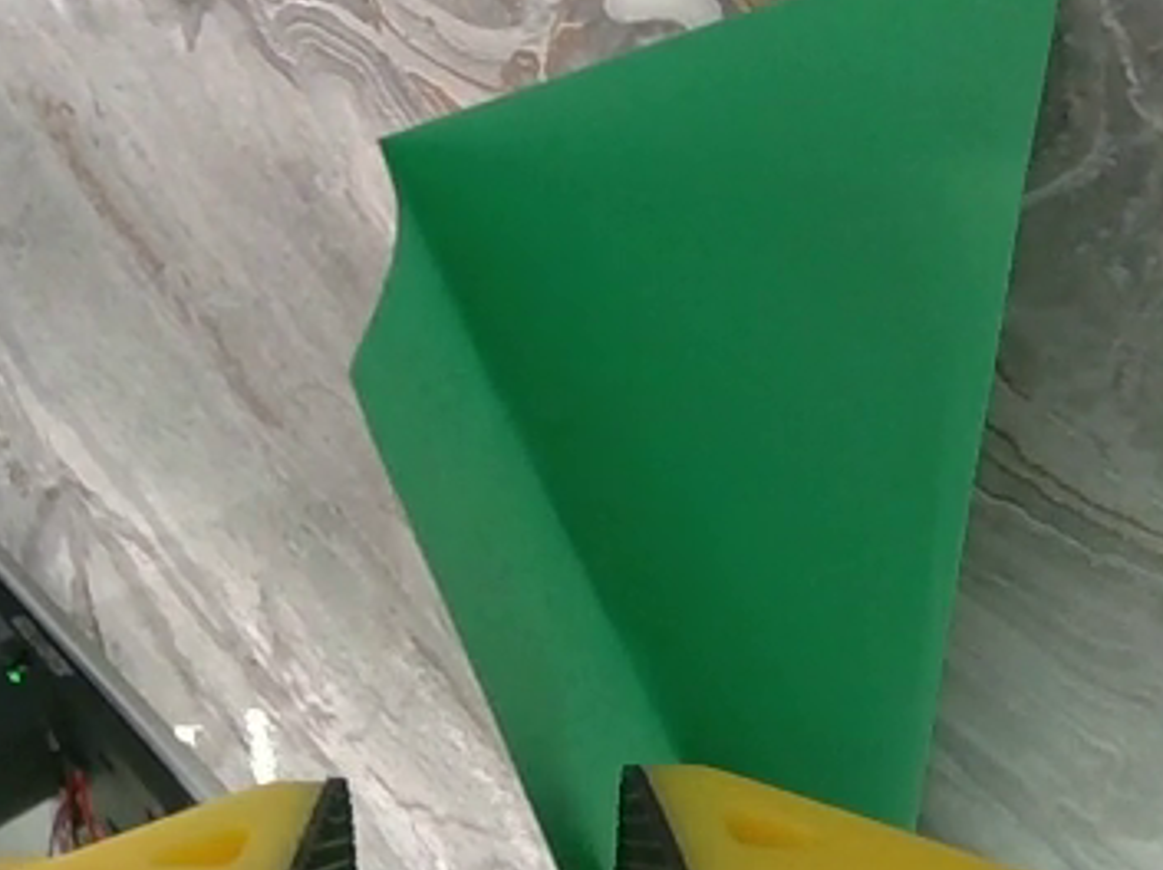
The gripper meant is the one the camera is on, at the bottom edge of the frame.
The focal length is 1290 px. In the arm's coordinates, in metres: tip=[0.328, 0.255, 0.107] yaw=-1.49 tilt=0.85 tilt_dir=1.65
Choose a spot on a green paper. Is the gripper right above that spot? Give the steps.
Green paper: at (677, 357)
Going straight down, the gripper lands at: (1095, 408)
Offset right in the image: about -0.025 m
Offset up in the image: about 0.013 m
Image right, in the arm's axes = (cos(yaw), sin(yaw)) = (cos(-1.49), sin(-1.49)) = (0.081, -0.997)
Image up, in the arm's axes = (-sin(yaw), cos(yaw)) = (0.997, 0.081)
Move = offset right * image right + offset up * image up = -0.025 * (0.081, -0.997) + 0.013 * (0.997, 0.081) = (0.011, 0.026) m
Target = tip + move = (0.328, 0.255) + (0.011, 0.026) = (0.339, 0.281) m
Distance to move = sqrt(0.011^2 + 0.026^2) = 0.028 m
Lined up (within 0.02 m)? 0.028 >= 0.02, so no
